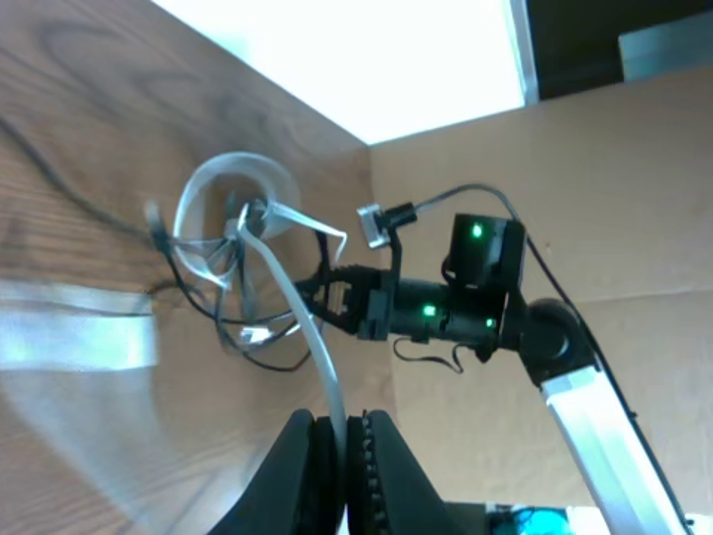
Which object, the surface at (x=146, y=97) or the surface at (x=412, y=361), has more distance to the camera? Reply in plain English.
I'd go with the surface at (x=412, y=361).
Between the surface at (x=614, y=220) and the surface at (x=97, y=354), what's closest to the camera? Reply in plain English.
That's the surface at (x=97, y=354).
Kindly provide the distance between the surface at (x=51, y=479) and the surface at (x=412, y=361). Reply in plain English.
It's about 81.7 centimetres.
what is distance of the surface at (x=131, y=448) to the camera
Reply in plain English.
The surface at (x=131, y=448) sits about 43.7 centimetres away.
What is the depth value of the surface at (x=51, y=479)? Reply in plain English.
36.6 centimetres or so.
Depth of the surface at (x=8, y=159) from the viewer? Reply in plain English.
Roughly 36.3 centimetres.
